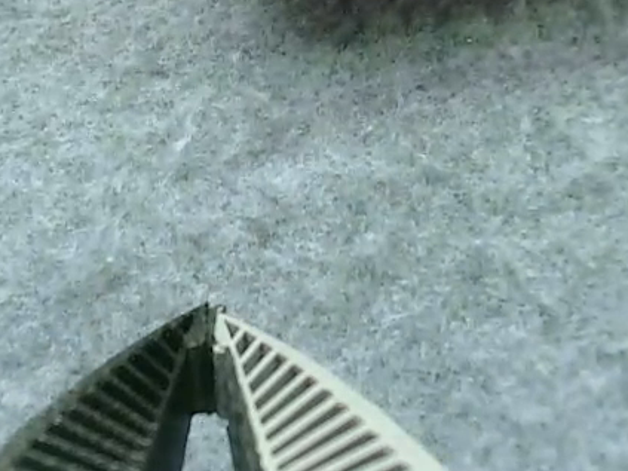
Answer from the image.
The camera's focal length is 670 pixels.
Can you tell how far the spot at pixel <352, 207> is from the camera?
16.0 centimetres or so.
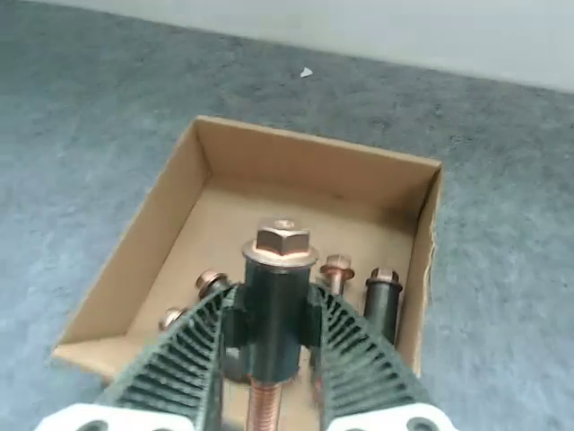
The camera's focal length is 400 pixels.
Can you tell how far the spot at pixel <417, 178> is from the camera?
23.6 centimetres or so.
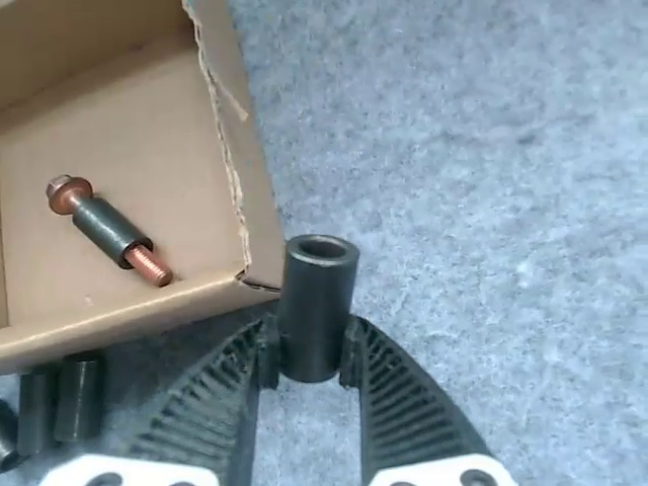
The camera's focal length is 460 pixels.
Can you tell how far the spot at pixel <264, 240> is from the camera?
17.1 centimetres or so.
